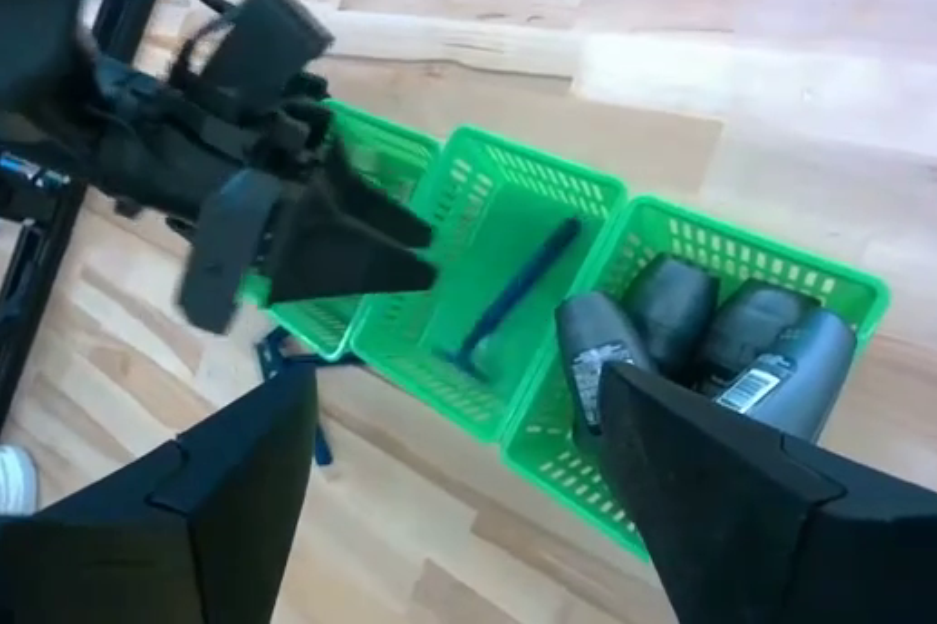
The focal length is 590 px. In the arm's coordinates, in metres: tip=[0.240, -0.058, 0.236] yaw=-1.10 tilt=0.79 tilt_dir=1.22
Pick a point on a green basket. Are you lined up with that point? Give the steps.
Green basket: at (499, 191)
Where the gripper would land if it went straight down: (701, 407)
Gap right in the picture ~ -0.109 m
Gap up in the picture ~ 0.140 m
Picture right, in the arm's axes = (cos(yaw), sin(yaw)) = (cos(-1.10), sin(-1.10)) = (0.454, -0.891)
Picture up, in the arm's axes = (-sin(yaw), cos(yaw)) = (0.891, 0.454)
Move = gap right * picture right + gap up * picture up = -0.109 * (0.454, -0.891) + 0.140 * (0.891, 0.454) = (0.075, 0.161) m
Goal = tip + move = (0.240, -0.058) + (0.075, 0.161) = (0.315, 0.103) m
Distance to move = sqrt(0.075**2 + 0.161**2) = 0.178 m
Lined up (within 0.02 m)? 0.178 >= 0.02, so no
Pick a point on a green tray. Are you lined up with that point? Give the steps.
Green tray: at (390, 149)
Where the gripper would land if it went straight down: (701, 407)
Gap right in the picture ~ -0.175 m
Gap up in the picture ~ 0.173 m
Picture right, in the arm's axes = (cos(yaw), sin(yaw)) = (cos(-1.10), sin(-1.10)) = (0.454, -0.891)
Picture up, in the arm's axes = (-sin(yaw), cos(yaw)) = (0.891, 0.454)
Move = gap right * picture right + gap up * picture up = -0.175 * (0.454, -0.891) + 0.173 * (0.891, 0.454) = (0.075, 0.234) m
Goal = tip + move = (0.240, -0.058) + (0.075, 0.234) = (0.315, 0.176) m
Distance to move = sqrt(0.075**2 + 0.234**2) = 0.246 m
Lined up (within 0.02 m)? 0.246 >= 0.02, so no
